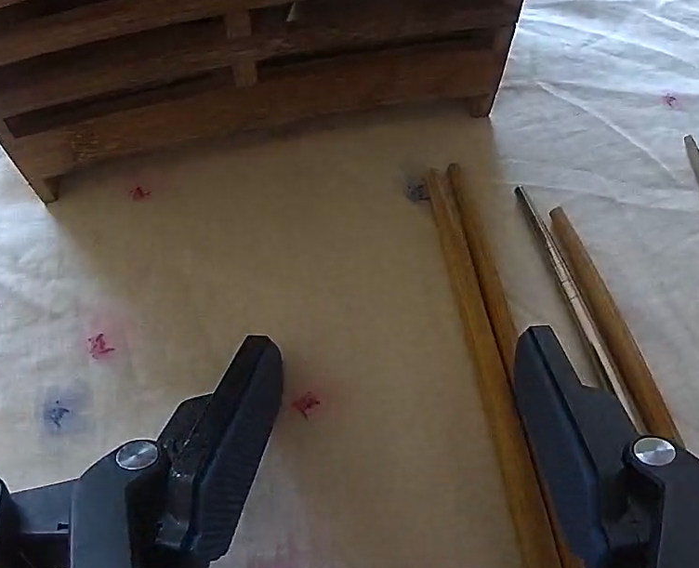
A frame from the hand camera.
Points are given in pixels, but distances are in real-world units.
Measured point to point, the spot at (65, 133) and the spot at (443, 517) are 12.9 centimeters apart.
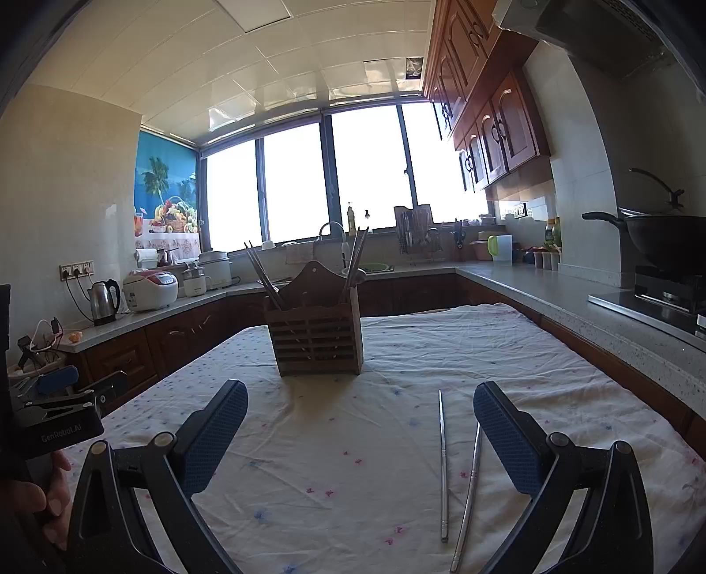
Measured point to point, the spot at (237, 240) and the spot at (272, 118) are 124.5 centimeters apart.
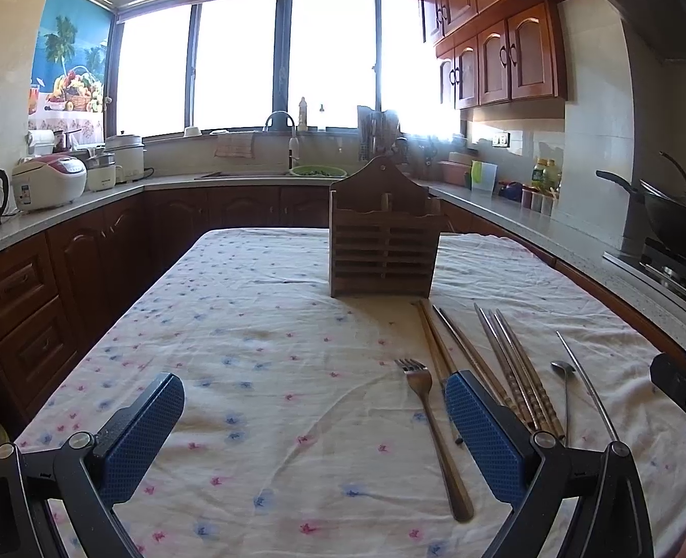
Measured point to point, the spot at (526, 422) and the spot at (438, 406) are 8.3 centimeters apart.
